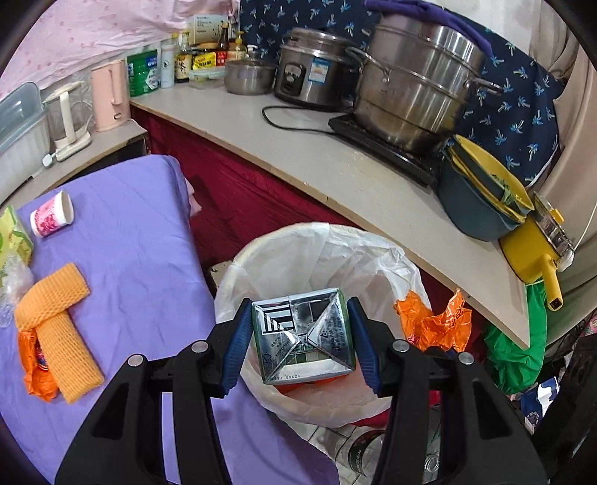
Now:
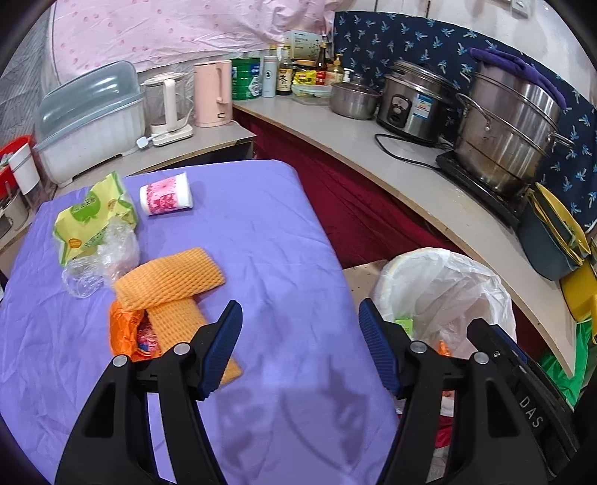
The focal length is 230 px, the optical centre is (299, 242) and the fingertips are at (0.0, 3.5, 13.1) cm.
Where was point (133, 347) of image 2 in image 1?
[34, 363]
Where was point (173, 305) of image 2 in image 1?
[50, 321]
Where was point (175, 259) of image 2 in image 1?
[51, 279]
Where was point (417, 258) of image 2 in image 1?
[284, 237]
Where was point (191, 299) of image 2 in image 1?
[65, 314]
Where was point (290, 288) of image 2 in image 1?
[141, 291]
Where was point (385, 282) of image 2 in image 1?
[230, 272]
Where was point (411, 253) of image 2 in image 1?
[272, 234]
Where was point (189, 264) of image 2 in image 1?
[61, 281]
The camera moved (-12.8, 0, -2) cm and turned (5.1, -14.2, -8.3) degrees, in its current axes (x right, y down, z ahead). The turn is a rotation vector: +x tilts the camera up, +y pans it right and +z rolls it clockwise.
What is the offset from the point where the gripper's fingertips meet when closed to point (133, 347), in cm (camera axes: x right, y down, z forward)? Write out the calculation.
Same point in image 1: (34, 363)
Lens distortion: too large to triangulate
Depth by eye ~ 17.1 cm
Right of the camera ~ -17.0 cm
Down from the camera ~ 10.8 cm
Offset = (right, down, depth) - fingertips = (-17.0, 10.8, 17.1) - (0.0, 3.5, 13.1) = (-17.0, 7.3, 4.0) cm
Is that point where the fingertips would close? no
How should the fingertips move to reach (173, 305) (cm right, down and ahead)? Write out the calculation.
Same point in image 1: (50, 321)
Lens distortion: too large to triangulate
Depth by eye ~ 21.2 cm
Right of the camera ~ -13.4 cm
Down from the camera ~ 6.7 cm
Offset = (right, down, depth) - fingertips = (-13.4, 6.7, 21.2) - (0.0, 3.5, 13.1) = (-13.4, 3.2, 8.1) cm
Is that point where the fingertips would close? no
